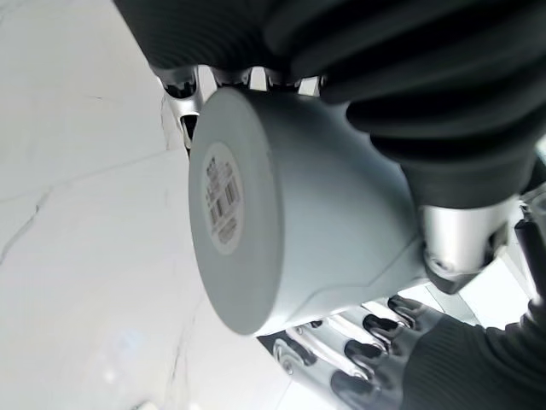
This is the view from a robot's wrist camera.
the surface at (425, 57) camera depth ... 0.045 meters
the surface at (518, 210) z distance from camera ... 0.107 meters
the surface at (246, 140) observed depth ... 0.078 meters
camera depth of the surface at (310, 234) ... 0.072 meters
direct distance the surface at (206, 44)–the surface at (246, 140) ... 0.025 meters
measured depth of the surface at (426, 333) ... 0.129 meters
